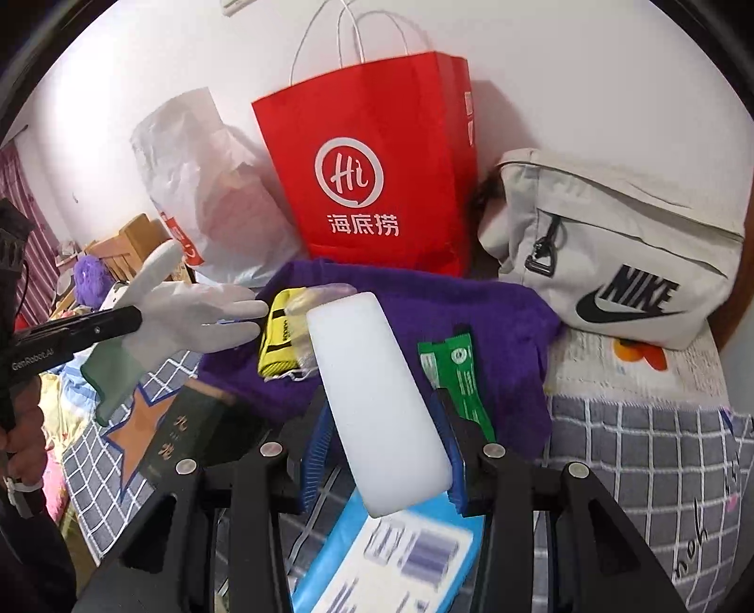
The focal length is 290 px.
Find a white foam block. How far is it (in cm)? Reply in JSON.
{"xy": [399, 462], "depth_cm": 7.7}
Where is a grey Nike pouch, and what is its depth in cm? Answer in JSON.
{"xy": [626, 254], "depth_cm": 19.5}
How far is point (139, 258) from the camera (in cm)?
67.2
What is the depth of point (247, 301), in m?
0.22
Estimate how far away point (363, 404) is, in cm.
8.9
